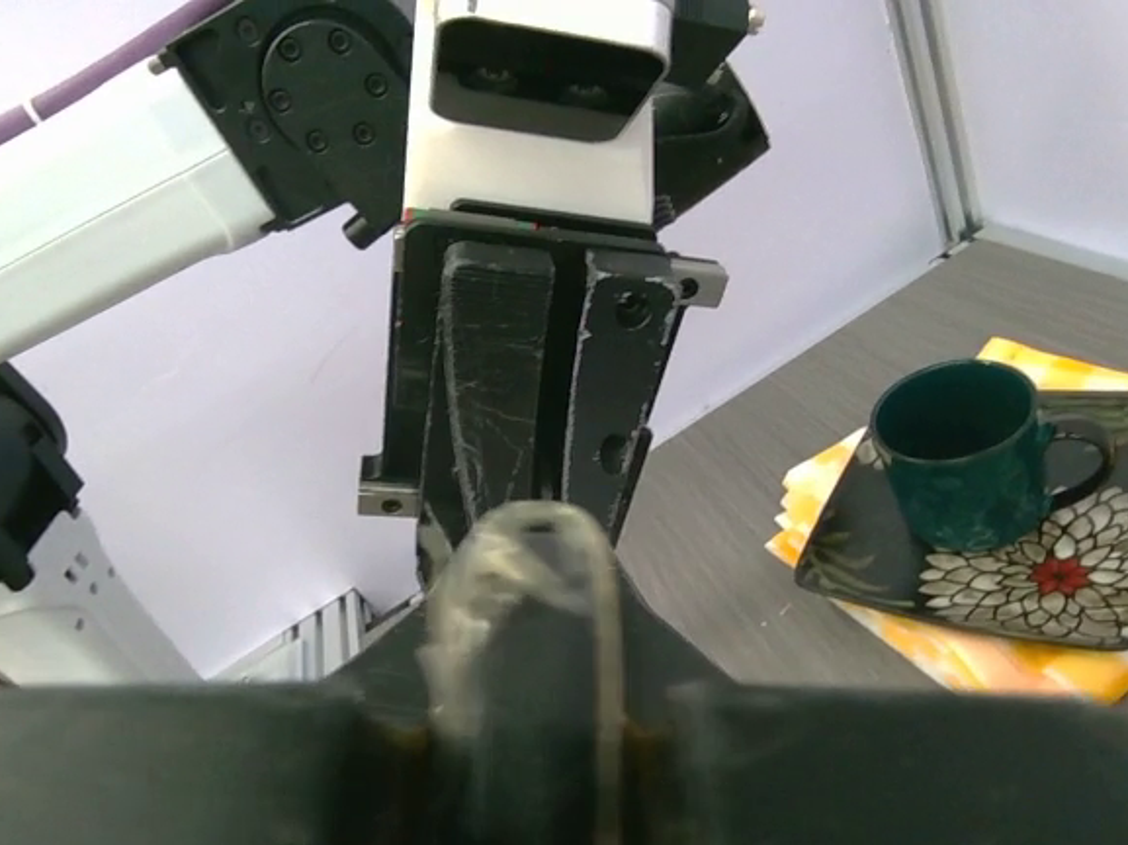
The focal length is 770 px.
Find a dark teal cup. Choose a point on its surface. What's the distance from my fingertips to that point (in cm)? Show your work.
Where the fingertips would meet: pixel (541, 561), depth ≈ 14.9 cm
Dark teal cup: pixel (964, 435), depth ≈ 47.2 cm
Ahead = object depth - fingertip depth = 47.2 - 14.9 = 32.3 cm
Right of the fingertips ≈ 25.7 cm
Down from the fingertips ≈ -3.9 cm
Distance = √(ahead² + right² + down²) = √(32.3² + 25.7² + (-3.9)²) = 41.5 cm
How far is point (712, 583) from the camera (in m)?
0.568
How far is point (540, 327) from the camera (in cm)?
16.4
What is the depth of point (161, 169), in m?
0.221
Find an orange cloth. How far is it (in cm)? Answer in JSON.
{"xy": [968, 664], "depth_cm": 41.0}
